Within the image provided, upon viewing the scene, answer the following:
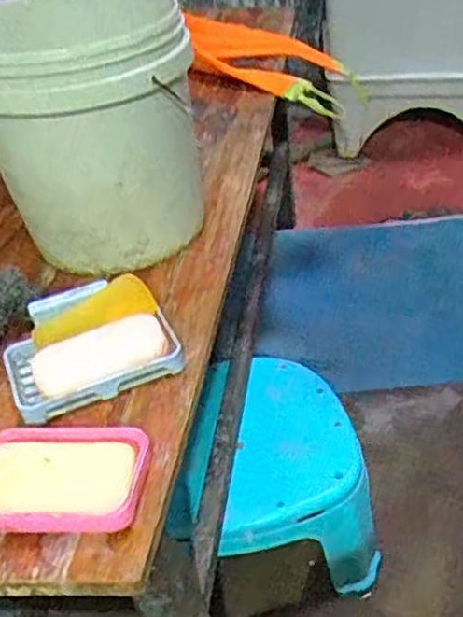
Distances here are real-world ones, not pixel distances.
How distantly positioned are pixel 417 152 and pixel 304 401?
101.7cm

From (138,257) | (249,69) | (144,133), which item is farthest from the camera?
(249,69)

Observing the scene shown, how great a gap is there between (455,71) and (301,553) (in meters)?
1.122

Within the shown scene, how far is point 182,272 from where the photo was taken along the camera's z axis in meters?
0.640

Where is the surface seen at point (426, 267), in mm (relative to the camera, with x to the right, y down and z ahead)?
(393, -79, 1293)

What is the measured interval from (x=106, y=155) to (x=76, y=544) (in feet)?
1.043

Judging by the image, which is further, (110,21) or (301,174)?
(301,174)

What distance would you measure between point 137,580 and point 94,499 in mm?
55

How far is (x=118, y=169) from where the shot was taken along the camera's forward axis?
1.923 feet

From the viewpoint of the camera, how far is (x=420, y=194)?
1.587 meters

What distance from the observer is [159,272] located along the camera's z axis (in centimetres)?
64.2

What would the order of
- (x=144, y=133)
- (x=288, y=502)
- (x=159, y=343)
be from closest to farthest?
1. (x=159, y=343)
2. (x=144, y=133)
3. (x=288, y=502)

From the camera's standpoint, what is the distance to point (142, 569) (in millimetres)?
392

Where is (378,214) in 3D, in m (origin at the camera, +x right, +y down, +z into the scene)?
(0.356, -0.219, 1.568)

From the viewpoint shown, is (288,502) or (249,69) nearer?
(288,502)

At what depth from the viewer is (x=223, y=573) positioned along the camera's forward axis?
80.2cm

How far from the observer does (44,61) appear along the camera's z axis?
544 millimetres

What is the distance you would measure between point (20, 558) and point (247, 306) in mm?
605

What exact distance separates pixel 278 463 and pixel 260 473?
0.082 ft

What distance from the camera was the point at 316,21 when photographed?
71.55 inches

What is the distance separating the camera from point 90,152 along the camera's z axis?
57.7 centimetres

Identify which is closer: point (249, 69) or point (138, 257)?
point (138, 257)

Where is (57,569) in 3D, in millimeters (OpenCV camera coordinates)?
(-104, 160, 398)
